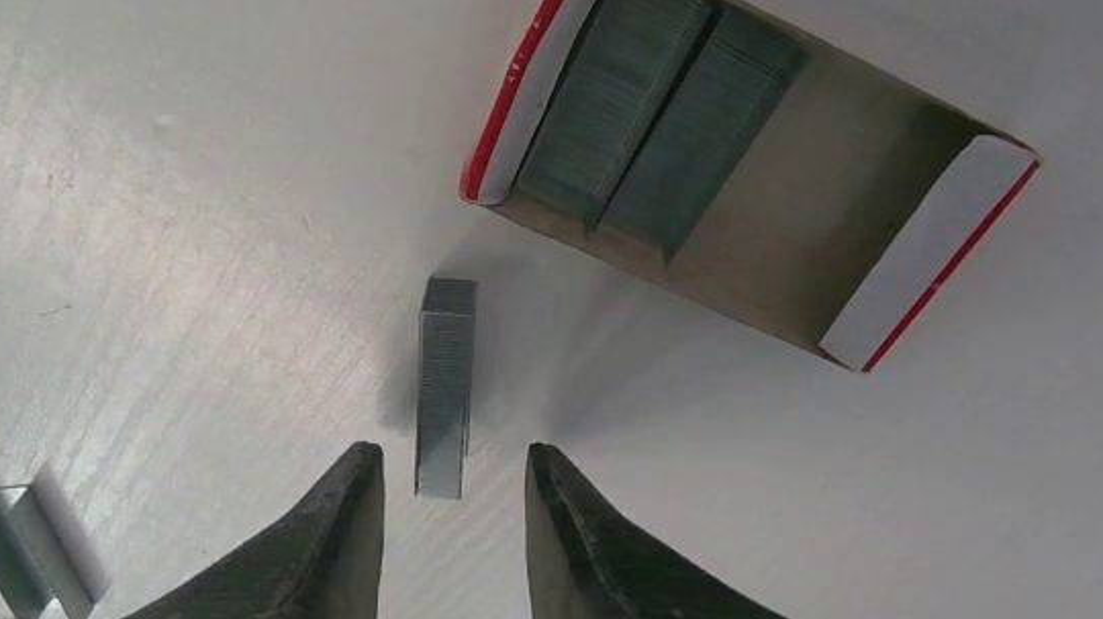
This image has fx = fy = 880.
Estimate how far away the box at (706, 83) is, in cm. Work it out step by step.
True size ≈ 6.8 cm
Edges: (539, 6), (997, 218)
Apparent size = √((997 − 539)² + (218 − 6)²) = 505 px
Distance from the camera = focal length × true size / apparent size = 880 × 6.8 / 505 = 11.8 cm
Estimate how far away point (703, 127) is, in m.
0.12
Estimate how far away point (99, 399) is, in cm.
15.9
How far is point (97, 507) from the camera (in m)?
0.17
